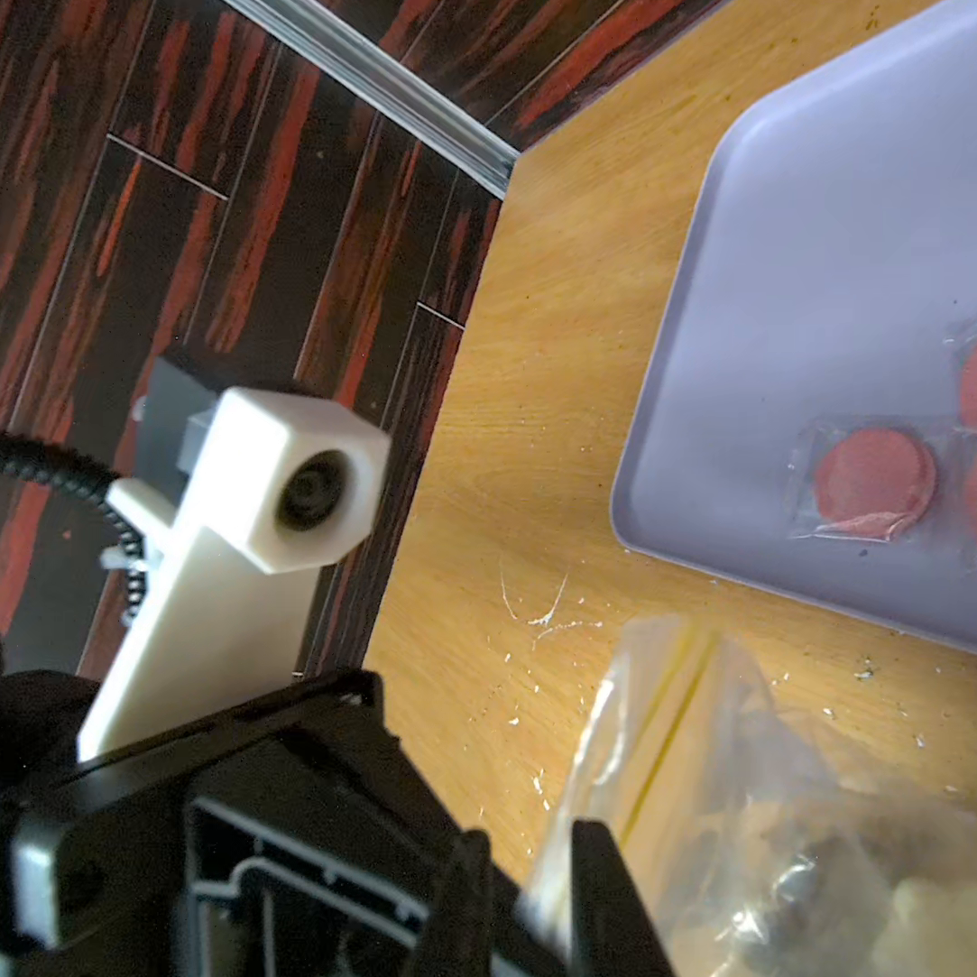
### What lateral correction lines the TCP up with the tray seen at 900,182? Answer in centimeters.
right by 18.0cm

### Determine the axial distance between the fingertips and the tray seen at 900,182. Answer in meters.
about 0.262m

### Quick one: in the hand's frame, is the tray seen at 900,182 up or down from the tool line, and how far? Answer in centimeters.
up by 9.1cm

